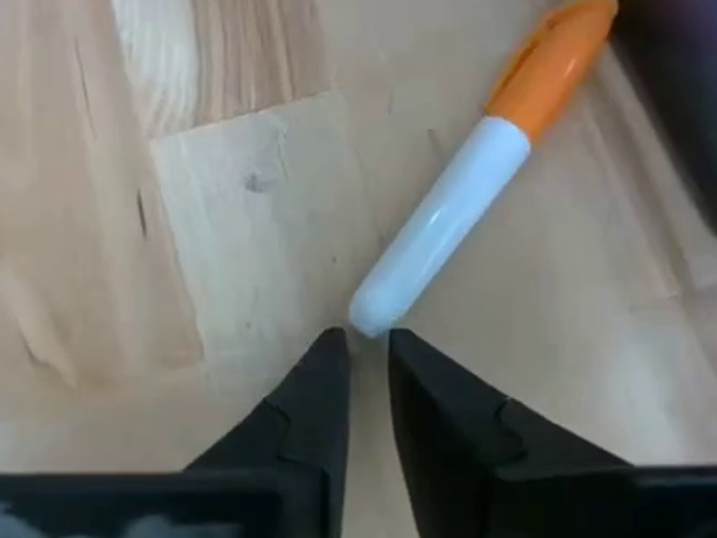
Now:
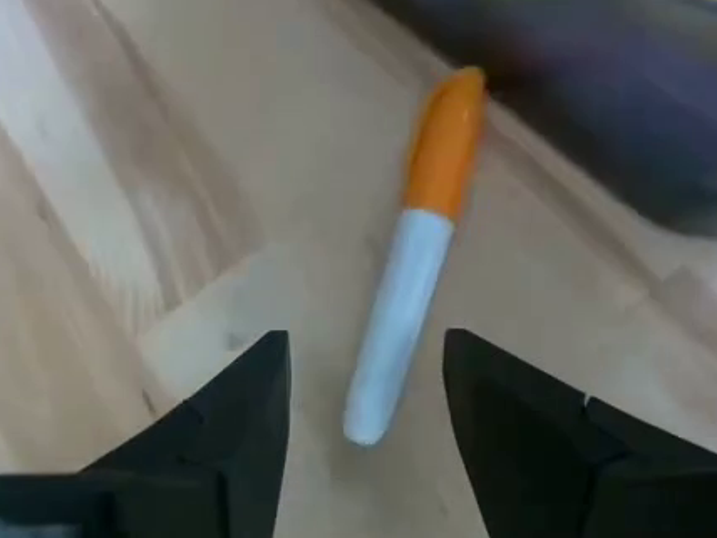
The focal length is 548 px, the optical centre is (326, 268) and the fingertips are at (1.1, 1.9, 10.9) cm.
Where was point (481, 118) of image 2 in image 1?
[593, 58]
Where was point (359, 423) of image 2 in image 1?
[366, 317]
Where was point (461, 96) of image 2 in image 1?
[586, 22]
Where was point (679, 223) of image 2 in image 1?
out of view
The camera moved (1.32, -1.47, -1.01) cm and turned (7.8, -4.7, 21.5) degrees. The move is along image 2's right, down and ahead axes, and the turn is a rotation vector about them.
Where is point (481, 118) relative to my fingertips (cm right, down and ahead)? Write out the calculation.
Same point in image 1: (593, 58)
Lens distortion: small
Corrected for the turn = (593, 58) rotated by (-7.8, 4.7, -21.5) degrees = (552, 44)
Disparity in y = 44 − 118 = -74 px
Pixels from centre = 44 − 268 = -224 px
Depth = (focal length × move down − pixels from centre × move ahead) ÷ disparity = (548 × (-1.47) − (-224) × (-1.01)) ÷ (-74) = (-805.56 − 226.24) ÷ (-74) = -1031.8 ÷ (-74) = 13.9 cm
Right of the camera = (x − centre x) × depth ÷ focal length = (481 − 326) × 13.9 ÷ 548 = 3.9 cm
Down from the camera = (y − centre y) × depth ÷ focal length = (118 − 268) × 13.9 ÷ 548 = -3.8 cm
From the fingertips = (right, down, depth) − fingertips = (3.9, -3.8, 13.9) − (1.1, 1.9, 10.9) = (2.8, -5.7, 3.0) cm
If I closed now, would that point be between the fingertips? no
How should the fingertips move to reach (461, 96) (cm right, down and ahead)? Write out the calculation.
Same point in image 1: (586, 22)
Lens distortion: small
Corrected for the turn = (586, 22) rotated by (-7.8, 4.7, -21.5) degrees = (530, 16)
Disparity in y = 16 − 96 = -80 px
Pixels from centre = 16 − 268 = -252 px
Depth = (focal length × move down − pixels from centre × move ahead) ÷ disparity = (548 × (-1.47) − (-252) × (-1.01)) ÷ (-80) = (-805.56 − 254.52) ÷ (-80) = -1060.08 ÷ (-80) = 13.3 cm
Right of the camera = (x − centre x) × depth ÷ focal length = (461 − 326) × 13.3 ÷ 548 = 3.3 cm
Down from the camera = (y − centre y) × depth ÷ focal length = (96 − 268) × 13.3 ÷ 548 = -4.2 cm
From the fingertips = (right, down, depth) − fingertips = (3.3, -4.2, 13.3) − (1.1, 1.9, 10.9) = (2.2, -6.1, 2.4) cm
If I closed now, would that point be between the fingertips? no
